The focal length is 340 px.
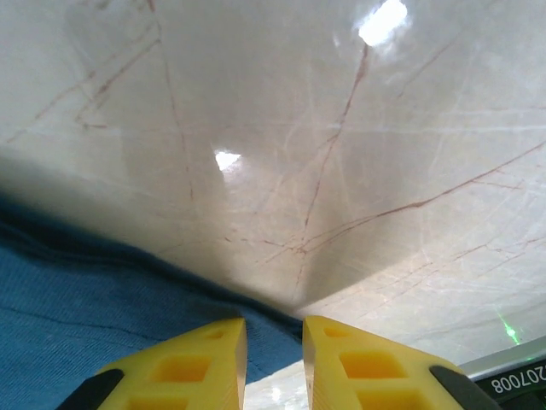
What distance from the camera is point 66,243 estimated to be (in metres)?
0.066

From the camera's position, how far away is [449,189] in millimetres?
69

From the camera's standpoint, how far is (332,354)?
0.224 ft

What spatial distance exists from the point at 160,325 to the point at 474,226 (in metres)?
0.080

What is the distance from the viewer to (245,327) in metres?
0.088

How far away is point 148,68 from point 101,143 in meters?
0.015

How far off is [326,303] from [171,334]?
44 millimetres

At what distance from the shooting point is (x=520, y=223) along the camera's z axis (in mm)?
81

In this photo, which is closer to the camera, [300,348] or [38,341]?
[38,341]

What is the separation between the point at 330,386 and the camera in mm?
59

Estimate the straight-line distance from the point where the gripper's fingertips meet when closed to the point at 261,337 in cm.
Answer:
0.5

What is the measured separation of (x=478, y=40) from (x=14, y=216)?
3.26 inches

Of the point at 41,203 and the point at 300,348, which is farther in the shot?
the point at 300,348

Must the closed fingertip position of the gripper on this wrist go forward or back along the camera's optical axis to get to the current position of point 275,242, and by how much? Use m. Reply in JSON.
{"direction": "back", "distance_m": 0.018}

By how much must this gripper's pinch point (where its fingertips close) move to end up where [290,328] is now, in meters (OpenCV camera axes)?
(0.005, 0.002, 0.009)

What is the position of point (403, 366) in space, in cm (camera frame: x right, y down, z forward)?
(2.6, 3.1, 6.4)

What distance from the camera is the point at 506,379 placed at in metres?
0.166

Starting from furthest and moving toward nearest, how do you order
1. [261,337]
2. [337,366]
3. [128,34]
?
[261,337]
[337,366]
[128,34]

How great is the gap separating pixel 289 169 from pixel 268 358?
6.9 cm

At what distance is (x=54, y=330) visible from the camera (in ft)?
0.249

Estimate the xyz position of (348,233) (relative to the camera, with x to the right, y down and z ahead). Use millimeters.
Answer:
(18, 6, 76)

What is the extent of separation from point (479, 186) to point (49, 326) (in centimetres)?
9.9

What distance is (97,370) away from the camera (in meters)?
0.092

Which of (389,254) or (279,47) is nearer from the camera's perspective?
(279,47)

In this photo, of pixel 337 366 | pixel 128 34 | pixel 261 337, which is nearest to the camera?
pixel 128 34

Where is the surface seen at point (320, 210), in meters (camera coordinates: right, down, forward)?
(0.011, 0.001, 0.070)

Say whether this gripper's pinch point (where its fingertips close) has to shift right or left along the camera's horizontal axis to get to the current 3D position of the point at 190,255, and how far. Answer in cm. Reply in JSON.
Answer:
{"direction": "left", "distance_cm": 1.9}
